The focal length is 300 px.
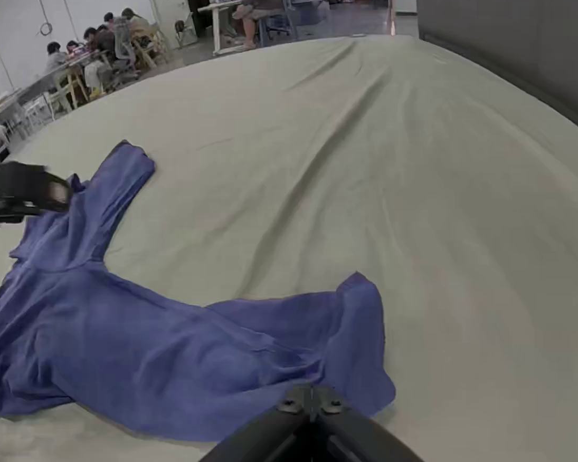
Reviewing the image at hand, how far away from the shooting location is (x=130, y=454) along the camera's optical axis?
0.167 m

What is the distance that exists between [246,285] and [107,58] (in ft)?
16.155

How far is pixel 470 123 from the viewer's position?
42.1 centimetres

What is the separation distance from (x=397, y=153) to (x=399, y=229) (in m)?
0.146

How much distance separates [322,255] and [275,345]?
0.111 metres

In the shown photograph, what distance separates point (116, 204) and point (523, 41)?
92.0cm

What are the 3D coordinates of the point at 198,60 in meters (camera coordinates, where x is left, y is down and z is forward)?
(1.331, -2.481, 3.836)

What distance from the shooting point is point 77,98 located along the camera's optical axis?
377.0 cm

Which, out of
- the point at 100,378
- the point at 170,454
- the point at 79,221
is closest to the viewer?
the point at 170,454

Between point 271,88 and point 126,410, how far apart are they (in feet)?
2.166

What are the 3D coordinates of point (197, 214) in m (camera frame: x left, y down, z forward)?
(0.110, -0.021, 0.351)

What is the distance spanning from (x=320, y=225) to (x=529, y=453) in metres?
0.273

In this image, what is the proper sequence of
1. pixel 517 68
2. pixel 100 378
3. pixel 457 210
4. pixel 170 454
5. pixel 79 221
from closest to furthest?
pixel 170 454 → pixel 100 378 → pixel 457 210 → pixel 79 221 → pixel 517 68

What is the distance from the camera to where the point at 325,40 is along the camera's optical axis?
1.051 metres

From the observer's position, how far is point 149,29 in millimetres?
4095

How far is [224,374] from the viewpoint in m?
0.192

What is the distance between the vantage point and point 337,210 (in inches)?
12.37

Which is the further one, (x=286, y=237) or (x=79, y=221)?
(x=79, y=221)

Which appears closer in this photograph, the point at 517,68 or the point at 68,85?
the point at 517,68

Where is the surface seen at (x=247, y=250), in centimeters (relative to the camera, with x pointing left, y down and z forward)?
(4.1, 1.9, 29.4)

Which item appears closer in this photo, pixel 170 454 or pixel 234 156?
pixel 170 454

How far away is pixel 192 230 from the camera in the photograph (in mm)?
332

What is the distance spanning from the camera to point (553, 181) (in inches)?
11.73
